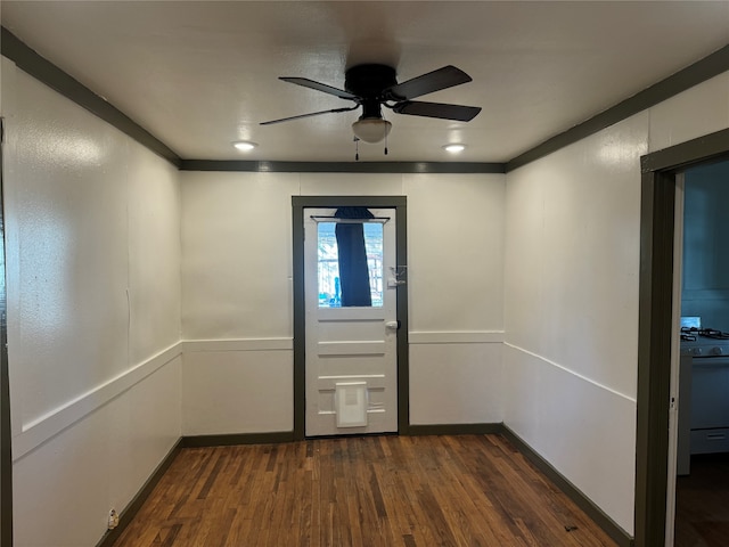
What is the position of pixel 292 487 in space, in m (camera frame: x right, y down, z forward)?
(-0.50, 1.49, 3.05)

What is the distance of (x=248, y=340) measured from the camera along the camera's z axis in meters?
3.79

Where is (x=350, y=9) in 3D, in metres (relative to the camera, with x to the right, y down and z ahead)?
(-0.05, -0.89, 1.48)

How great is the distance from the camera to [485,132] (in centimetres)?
297

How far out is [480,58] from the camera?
6.12 feet

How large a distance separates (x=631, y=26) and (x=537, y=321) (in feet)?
7.21

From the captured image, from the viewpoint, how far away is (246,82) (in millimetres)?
2086

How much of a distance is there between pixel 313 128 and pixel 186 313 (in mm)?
1984

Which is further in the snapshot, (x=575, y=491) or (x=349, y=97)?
(x=575, y=491)

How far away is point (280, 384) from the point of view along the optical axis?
3840mm

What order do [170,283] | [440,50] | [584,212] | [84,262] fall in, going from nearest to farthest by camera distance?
[440,50] → [84,262] → [584,212] → [170,283]

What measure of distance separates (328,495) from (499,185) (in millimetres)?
2903

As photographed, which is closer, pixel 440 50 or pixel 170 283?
pixel 440 50

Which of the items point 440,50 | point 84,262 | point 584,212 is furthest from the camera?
point 584,212

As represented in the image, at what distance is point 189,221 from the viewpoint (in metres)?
3.74

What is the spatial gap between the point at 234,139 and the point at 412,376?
2.47 metres

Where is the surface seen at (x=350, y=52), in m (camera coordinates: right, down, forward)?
(-0.06, -0.89, 1.78)

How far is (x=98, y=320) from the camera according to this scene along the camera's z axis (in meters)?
2.25

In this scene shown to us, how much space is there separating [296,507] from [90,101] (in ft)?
8.50

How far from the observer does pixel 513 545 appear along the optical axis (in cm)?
241

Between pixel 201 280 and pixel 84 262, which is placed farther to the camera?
pixel 201 280

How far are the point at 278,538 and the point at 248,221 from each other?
2405 millimetres

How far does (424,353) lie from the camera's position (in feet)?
13.0
